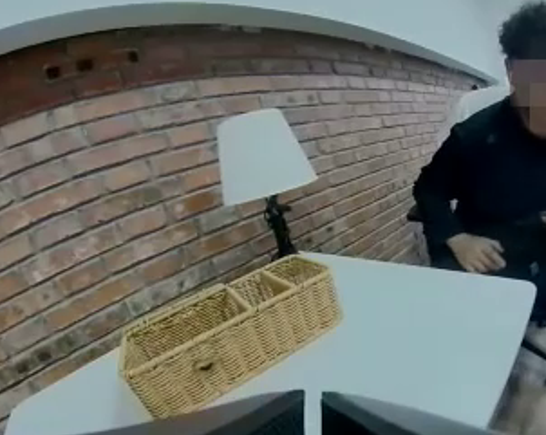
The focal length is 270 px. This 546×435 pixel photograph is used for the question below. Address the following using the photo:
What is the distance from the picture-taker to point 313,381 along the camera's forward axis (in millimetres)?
280

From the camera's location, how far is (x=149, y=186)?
2.165 ft

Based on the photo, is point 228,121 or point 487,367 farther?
point 228,121

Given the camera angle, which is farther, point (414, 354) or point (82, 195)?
point (82, 195)

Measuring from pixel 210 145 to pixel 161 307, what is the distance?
1.447 feet

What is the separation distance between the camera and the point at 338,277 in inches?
20.75

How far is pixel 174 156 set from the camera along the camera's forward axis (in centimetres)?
69.3

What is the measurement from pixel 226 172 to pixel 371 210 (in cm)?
72.9

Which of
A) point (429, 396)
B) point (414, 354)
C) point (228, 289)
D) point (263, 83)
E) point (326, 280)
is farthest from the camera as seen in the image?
point (263, 83)

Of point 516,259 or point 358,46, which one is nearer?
point 516,259

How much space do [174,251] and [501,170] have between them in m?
0.867

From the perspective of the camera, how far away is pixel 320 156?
0.959 m

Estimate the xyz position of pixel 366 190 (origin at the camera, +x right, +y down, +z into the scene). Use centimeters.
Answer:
(37.8, -11.9, 108.5)

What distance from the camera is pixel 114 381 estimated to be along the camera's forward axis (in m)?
0.400

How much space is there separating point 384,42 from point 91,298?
1382 millimetres

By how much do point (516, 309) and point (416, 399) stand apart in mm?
203

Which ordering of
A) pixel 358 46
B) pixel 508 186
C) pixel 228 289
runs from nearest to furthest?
pixel 228 289 → pixel 508 186 → pixel 358 46

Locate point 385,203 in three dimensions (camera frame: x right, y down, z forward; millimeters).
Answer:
(502, -75, 1161)

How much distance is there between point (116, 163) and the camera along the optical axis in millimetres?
620

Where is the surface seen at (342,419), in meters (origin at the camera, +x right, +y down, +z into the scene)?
(0.023, 0.071, 0.077)

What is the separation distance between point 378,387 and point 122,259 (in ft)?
1.996

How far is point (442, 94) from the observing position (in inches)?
60.20

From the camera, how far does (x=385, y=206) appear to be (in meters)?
1.161
